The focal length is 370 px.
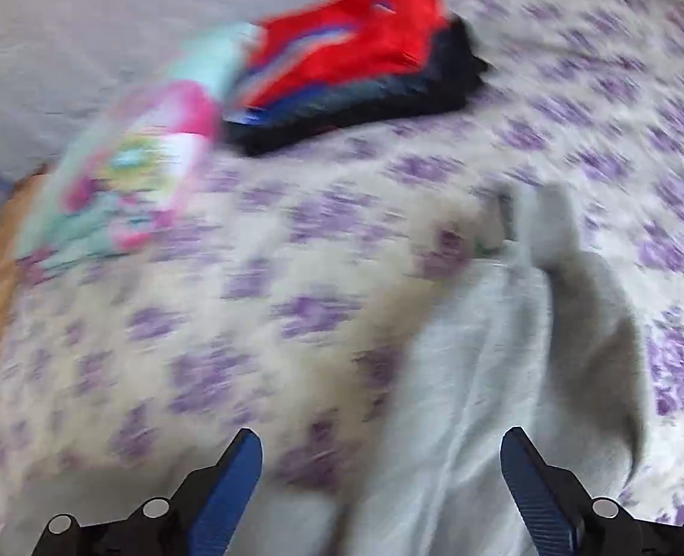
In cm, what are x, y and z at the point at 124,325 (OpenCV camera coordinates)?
(-22.1, 3.9, 32.7)

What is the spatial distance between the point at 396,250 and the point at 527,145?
0.169 metres

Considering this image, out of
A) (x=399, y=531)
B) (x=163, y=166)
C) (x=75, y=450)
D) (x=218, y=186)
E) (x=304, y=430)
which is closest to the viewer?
(x=399, y=531)

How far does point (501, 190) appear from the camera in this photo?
27.4 centimetres

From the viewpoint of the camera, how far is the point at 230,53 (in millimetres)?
496

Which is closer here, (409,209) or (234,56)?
(409,209)

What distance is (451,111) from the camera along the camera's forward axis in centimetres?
36.9

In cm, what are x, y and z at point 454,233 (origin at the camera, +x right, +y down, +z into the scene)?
(8.3, -3.5, 26.7)

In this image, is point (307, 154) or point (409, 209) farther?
point (307, 154)

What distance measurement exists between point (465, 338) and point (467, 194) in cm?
14.3

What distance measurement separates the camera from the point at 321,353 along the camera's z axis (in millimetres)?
247

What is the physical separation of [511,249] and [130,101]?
2.084 feet

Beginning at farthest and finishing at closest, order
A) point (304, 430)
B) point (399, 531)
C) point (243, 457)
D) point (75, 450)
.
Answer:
point (75, 450) → point (304, 430) → point (399, 531) → point (243, 457)

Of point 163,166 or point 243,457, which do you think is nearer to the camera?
point 243,457

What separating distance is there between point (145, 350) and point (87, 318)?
0.161 m

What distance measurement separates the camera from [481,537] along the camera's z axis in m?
0.135

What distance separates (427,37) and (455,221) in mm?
237

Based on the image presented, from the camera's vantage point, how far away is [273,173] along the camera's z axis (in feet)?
1.318

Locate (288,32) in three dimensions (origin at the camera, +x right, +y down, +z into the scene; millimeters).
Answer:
(-77, -324, 408)

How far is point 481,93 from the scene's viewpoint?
378 millimetres

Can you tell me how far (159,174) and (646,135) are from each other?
51.9 cm

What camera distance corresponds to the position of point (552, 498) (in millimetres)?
64

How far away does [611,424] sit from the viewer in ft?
0.471
